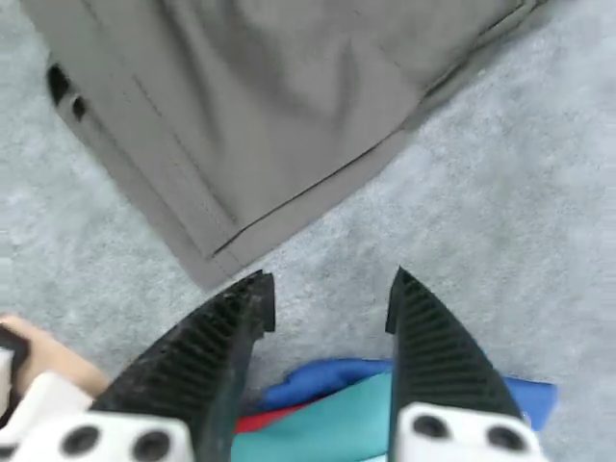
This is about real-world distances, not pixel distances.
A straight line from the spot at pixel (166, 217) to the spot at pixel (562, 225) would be 7.2 in long.
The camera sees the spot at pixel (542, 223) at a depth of 8.3 in.
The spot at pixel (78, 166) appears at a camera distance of 6.6 in.
